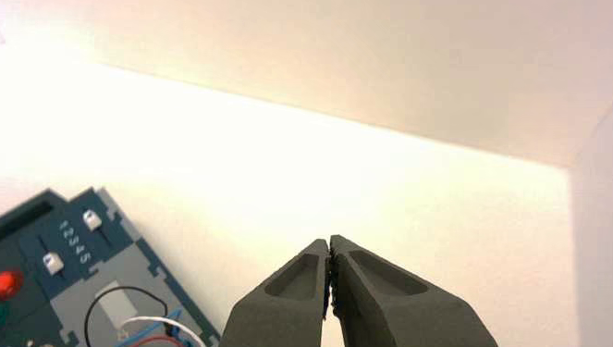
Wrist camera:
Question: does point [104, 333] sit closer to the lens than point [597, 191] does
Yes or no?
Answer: yes

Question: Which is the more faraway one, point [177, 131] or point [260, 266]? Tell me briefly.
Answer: Point [177, 131] lies farther out.

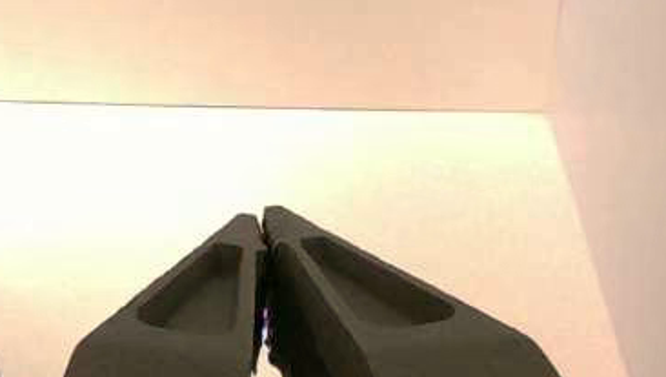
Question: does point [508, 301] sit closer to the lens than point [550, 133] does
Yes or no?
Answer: yes

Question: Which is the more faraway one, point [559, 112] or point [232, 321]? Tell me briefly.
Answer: Point [559, 112] lies farther out.

